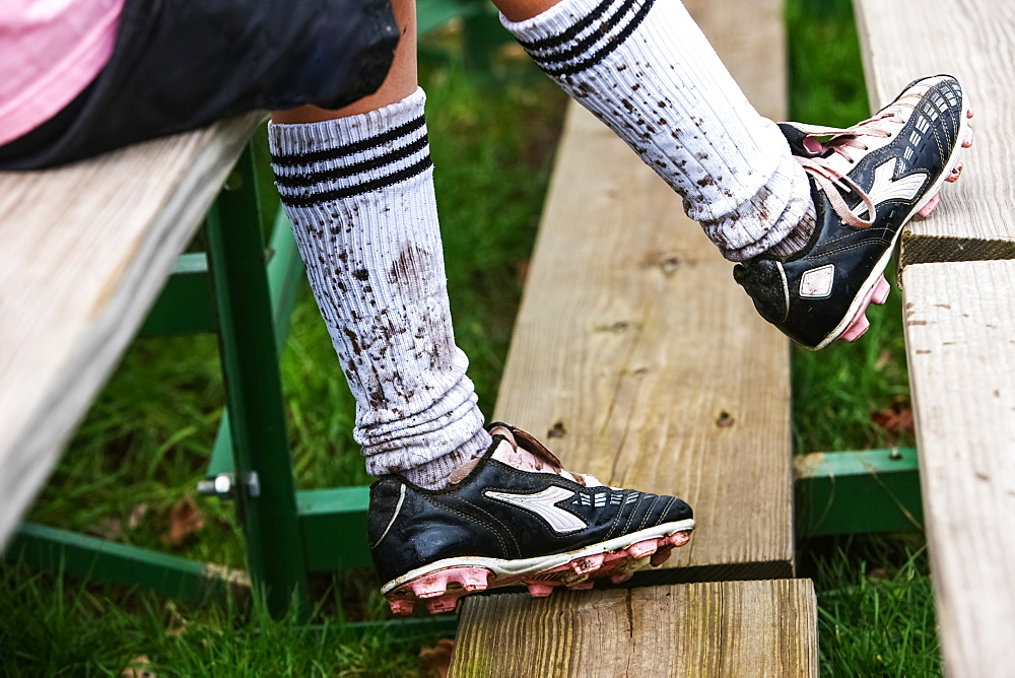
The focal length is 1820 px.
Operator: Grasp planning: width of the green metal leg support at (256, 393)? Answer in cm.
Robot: About 4.8 centimetres, judging by the image.
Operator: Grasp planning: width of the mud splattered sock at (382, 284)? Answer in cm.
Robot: About 9.1 centimetres, judging by the image.
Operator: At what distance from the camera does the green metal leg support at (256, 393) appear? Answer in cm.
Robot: Somewhere near 163.7 centimetres.
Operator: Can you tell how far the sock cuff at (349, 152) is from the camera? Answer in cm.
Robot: About 125.4 centimetres from the camera.
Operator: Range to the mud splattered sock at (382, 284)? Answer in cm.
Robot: It's roughly 128.0 centimetres from the lens.
